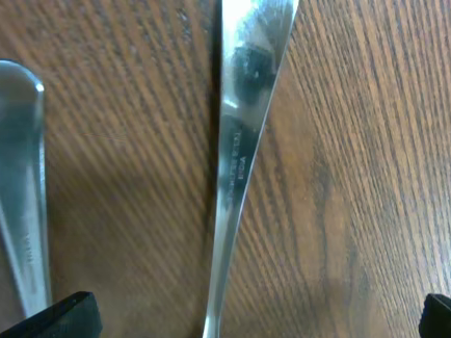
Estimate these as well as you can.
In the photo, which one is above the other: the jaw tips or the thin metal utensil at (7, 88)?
The thin metal utensil at (7, 88).
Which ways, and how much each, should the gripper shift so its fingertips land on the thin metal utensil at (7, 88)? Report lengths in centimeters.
Left by 6.7 cm, up by 5.7 cm, forward by 2.1 cm.
